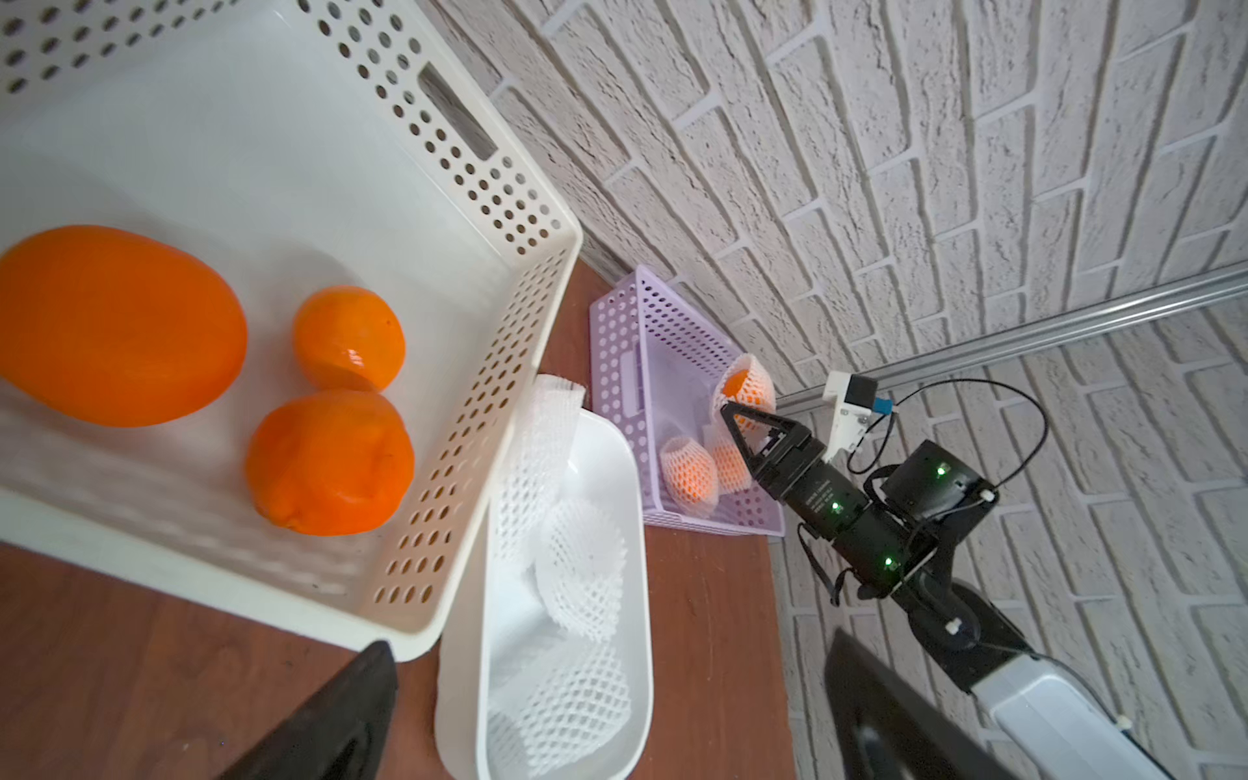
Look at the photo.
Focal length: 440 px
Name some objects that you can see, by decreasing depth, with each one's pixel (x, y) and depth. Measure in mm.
1. purple plastic basket: [658, 363]; 615 mm
2. white foam fruit net: [688, 470]; 526 mm
3. white plastic bin: [639, 645]; 352 mm
4. white foam fruit net: [580, 553]; 299 mm
5. white foam fruit net: [569, 697]; 294 mm
6. white perforated plastic basket: [294, 148]; 291 mm
7. white foam fruit net: [538, 456]; 285 mm
8. orange fruit: [346, 337]; 243 mm
9. orange fruit: [326, 463]; 202 mm

